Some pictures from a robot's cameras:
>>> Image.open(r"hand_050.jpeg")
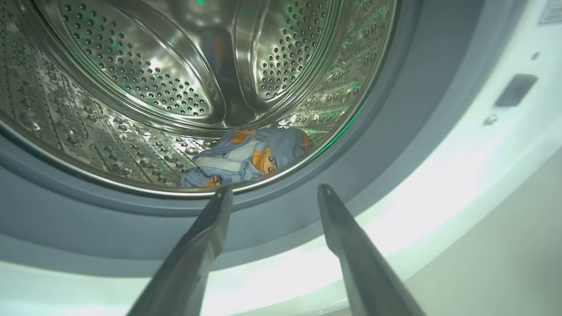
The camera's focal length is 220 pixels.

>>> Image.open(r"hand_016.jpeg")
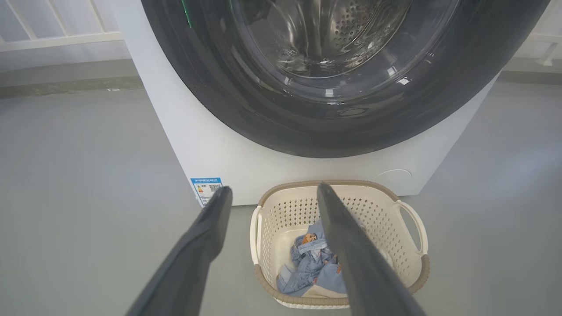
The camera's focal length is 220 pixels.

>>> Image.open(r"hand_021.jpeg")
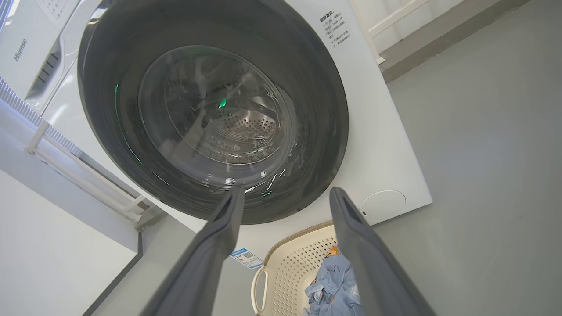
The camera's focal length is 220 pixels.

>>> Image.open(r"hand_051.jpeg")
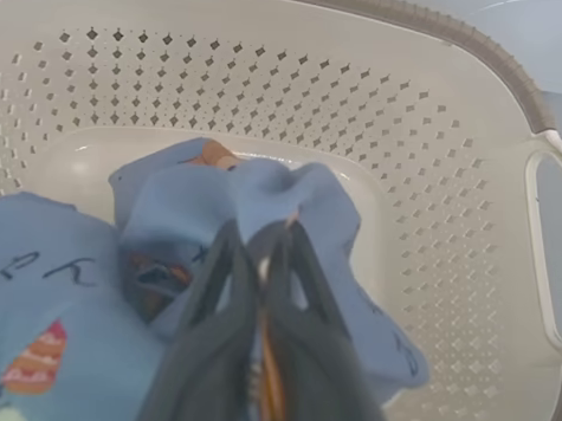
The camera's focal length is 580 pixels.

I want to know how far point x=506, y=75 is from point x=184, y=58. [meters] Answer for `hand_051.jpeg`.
approximately 0.162m
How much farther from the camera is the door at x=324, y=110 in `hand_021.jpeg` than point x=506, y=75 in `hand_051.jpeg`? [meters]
0.047m
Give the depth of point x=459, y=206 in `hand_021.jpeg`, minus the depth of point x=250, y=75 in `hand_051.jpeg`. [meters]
0.152m
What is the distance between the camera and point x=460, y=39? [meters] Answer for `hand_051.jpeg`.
approximately 0.277m
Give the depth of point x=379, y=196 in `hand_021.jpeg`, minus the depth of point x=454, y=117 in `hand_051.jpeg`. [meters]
0.166m
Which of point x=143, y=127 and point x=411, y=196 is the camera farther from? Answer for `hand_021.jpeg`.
point x=411, y=196
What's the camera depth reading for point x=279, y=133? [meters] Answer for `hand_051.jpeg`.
approximately 0.358m
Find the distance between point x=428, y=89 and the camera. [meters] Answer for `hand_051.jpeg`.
approximately 0.305m
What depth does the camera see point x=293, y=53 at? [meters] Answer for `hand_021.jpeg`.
approximately 0.284m
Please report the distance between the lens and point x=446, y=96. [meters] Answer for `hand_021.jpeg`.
approximately 0.730m
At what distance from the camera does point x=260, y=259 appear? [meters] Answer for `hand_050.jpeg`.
approximately 0.164m
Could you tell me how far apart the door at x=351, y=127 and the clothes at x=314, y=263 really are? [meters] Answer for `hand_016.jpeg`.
approximately 0.255m
